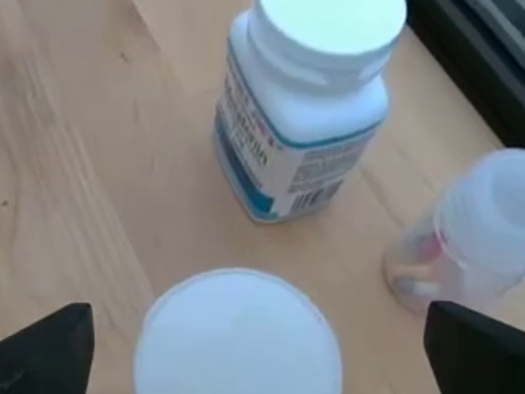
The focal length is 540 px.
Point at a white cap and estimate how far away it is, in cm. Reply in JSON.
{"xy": [235, 354], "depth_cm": 11.3}
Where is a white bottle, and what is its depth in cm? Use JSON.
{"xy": [301, 110], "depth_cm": 14.5}
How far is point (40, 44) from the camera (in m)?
0.23
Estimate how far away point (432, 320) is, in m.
0.10
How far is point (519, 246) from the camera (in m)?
0.14
